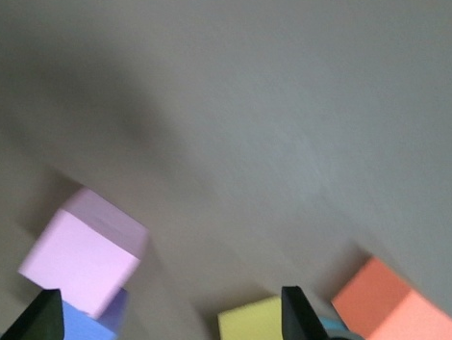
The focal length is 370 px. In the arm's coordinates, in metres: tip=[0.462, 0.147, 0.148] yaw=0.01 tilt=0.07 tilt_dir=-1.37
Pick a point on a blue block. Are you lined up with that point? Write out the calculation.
Blue block: pixel (89, 337)
Spot straight below the gripper: (180, 193)
Offset right in the picture ≈ -0.067 m
Offset up in the picture ≈ -0.088 m
Picture right, in the arm's axes = (cos(yaw), sin(yaw)) = (cos(0.01), sin(0.01)) = (1.000, 0.010)
Picture up, in the arm's axes = (-sin(yaw), cos(yaw)) = (-0.010, 1.000)
Move = offset right * picture right + offset up * picture up = -0.067 * (1.000, 0.010) + (-0.088) * (-0.010, 1.000) = (-0.066, -0.089) m
Goal = tip + move = (0.462, 0.147) + (-0.066, -0.089) = (0.396, 0.058) m
Length of the move = sqrt((-0.066)^2 + (-0.089)^2) = 0.111 m
Lined up (within 0.02 m)? 0.111 >= 0.02, so no
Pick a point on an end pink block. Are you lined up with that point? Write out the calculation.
End pink block: pixel (91, 246)
Spot straight below the gripper: (180, 193)
Offset right in the picture ≈ -0.061 m
Offset up in the picture ≈ -0.018 m
Picture right, in the arm's axes = (cos(yaw), sin(yaw)) = (cos(0.01), sin(0.01)) = (1.000, 0.010)
Picture up, in the arm's axes = (-sin(yaw), cos(yaw)) = (-0.010, 1.000)
Move = offset right * picture right + offset up * picture up = -0.061 * (1.000, 0.010) + (-0.018) * (-0.010, 1.000) = (-0.061, -0.019) m
Goal = tip + move = (0.462, 0.147) + (-0.061, -0.019) = (0.401, 0.128) m
Length of the move = sqrt((-0.061)^2 + (-0.019)^2) = 0.064 m
Lined up (within 0.02 m)? 0.064 >= 0.02, so no
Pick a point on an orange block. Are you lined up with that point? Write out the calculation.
Orange block: pixel (378, 304)
Spot straight below the gripper: (180, 193)
Offset right in the picture ≈ 0.154 m
Offset up in the picture ≈ -0.081 m
Picture right, in the arm's axes = (cos(yaw), sin(yaw)) = (cos(0.01), sin(0.01)) = (1.000, 0.010)
Picture up, in the arm's axes = (-sin(yaw), cos(yaw)) = (-0.010, 1.000)
Move = offset right * picture right + offset up * picture up = 0.154 * (1.000, 0.010) + (-0.081) * (-0.010, 1.000) = (0.155, -0.079) m
Goal = tip + move = (0.462, 0.147) + (0.155, -0.079) = (0.617, 0.068) m
Length of the move = sqrt(0.155^2 + (-0.079)^2) = 0.174 m
Lined up (within 0.02 m)? 0.174 >= 0.02, so no
